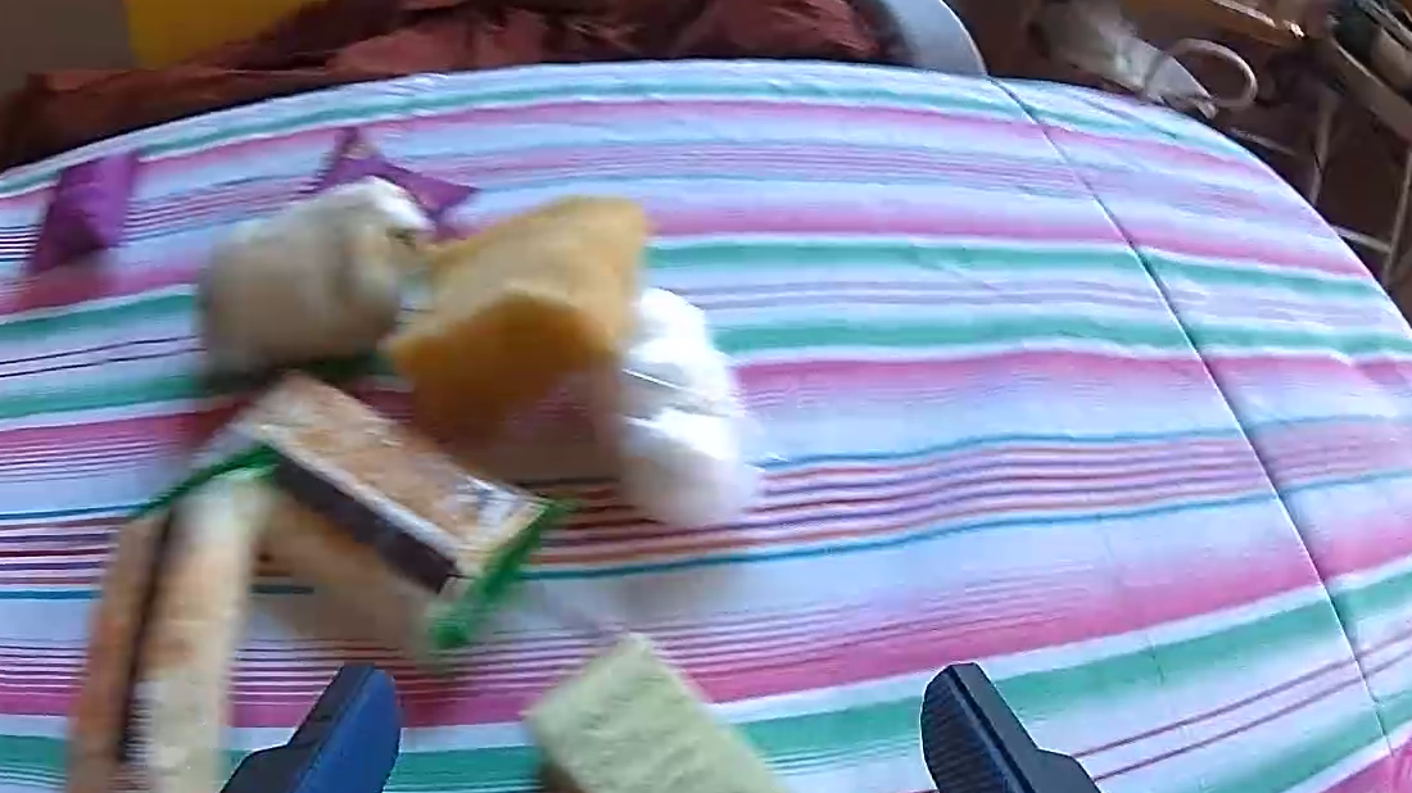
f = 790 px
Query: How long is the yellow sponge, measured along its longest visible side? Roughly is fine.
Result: Approximately 8 cm.
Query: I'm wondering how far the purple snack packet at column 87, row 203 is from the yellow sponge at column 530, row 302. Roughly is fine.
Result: Approximately 23 cm.
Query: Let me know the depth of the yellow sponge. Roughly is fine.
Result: Approximately 20 cm.
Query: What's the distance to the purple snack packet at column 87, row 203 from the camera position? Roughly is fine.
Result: Approximately 26 cm.
